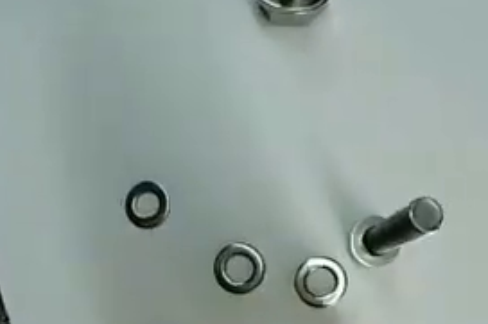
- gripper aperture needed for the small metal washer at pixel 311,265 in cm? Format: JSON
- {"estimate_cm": 2.0}
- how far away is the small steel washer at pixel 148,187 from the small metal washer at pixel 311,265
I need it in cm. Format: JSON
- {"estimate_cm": 7.5}
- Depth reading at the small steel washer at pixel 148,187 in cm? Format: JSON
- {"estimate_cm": 15.1}
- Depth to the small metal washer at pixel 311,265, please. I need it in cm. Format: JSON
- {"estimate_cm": 14.4}
